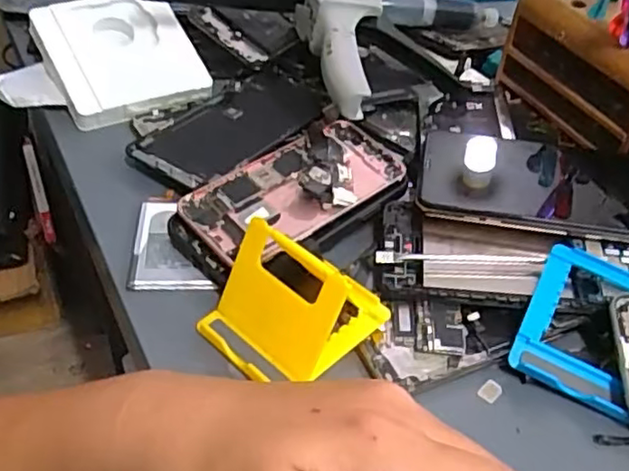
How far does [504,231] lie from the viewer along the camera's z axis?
0.390m

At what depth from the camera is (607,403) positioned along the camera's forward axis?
320 mm

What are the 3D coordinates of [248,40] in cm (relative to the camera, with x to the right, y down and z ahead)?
(-5.1, -15.4, 52.6)

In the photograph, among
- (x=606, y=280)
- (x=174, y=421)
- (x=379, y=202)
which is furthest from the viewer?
(x=379, y=202)

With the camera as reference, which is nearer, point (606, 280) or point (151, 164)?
point (606, 280)

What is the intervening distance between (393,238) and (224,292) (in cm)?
10.5

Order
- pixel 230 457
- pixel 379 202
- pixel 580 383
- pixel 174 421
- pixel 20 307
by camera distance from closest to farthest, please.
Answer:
pixel 230 457, pixel 174 421, pixel 580 383, pixel 379 202, pixel 20 307

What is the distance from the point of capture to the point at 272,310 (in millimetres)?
334

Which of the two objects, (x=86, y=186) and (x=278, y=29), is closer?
(x=86, y=186)

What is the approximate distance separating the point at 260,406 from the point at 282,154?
0.694ft

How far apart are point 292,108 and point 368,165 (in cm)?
10.3

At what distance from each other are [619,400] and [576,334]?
46 millimetres

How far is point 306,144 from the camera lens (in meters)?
0.419

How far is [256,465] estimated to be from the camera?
215 mm

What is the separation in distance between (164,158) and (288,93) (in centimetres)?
12.4

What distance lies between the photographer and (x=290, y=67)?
52.4 centimetres

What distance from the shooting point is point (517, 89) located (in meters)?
0.500

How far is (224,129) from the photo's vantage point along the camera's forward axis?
1.519 feet

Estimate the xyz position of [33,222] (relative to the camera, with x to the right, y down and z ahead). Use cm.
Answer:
(-46.3, -1.9, 110.4)

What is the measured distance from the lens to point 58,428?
0.264m

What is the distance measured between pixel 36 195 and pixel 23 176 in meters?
0.048

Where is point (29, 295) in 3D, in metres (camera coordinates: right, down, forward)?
(-0.480, 0.103, 1.124)

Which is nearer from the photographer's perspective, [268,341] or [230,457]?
[230,457]
